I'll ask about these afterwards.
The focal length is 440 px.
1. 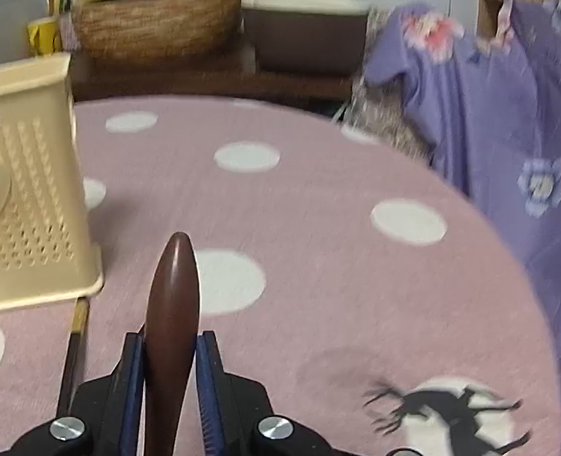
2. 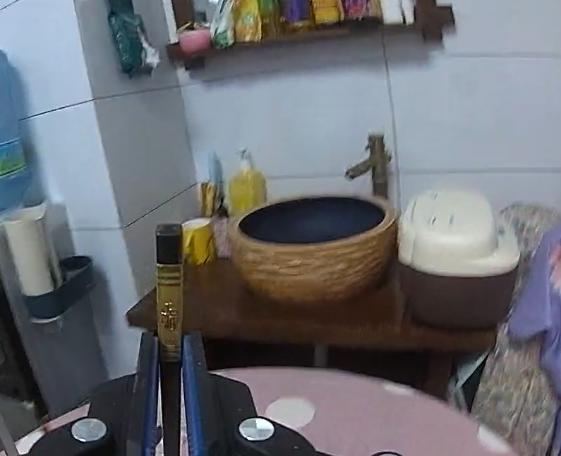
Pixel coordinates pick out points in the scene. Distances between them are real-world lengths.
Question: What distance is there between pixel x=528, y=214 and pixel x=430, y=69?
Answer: It's about 42.8 centimeters.

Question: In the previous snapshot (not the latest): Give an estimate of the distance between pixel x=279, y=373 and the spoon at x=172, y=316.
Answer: That's roughly 14.4 centimeters.

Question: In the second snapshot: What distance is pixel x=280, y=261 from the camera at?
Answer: I'd estimate 81.9 centimeters.

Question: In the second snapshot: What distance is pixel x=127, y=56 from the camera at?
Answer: Roughly 89.5 centimeters.

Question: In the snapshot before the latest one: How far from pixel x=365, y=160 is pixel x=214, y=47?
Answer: 50.6 centimeters or so.

